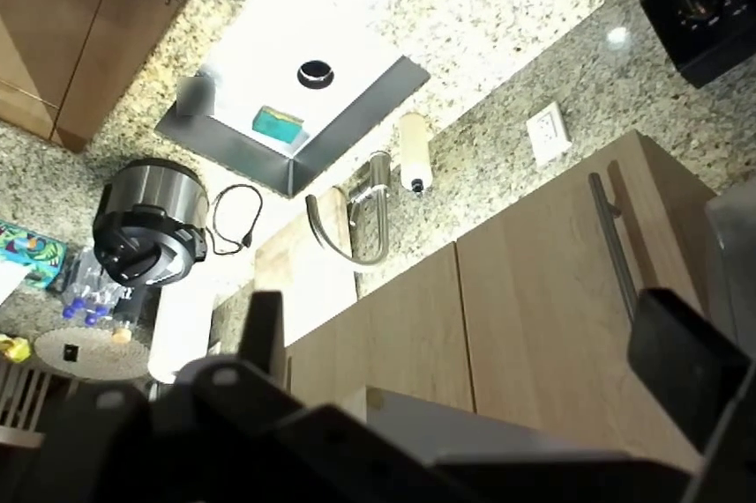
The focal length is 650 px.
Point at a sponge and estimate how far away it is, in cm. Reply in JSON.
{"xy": [276, 124], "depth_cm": 162.1}
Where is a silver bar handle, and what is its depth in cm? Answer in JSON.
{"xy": [605, 210], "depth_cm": 61.9}
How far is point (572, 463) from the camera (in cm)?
9.7
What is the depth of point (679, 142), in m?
0.954
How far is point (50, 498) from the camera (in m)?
0.086
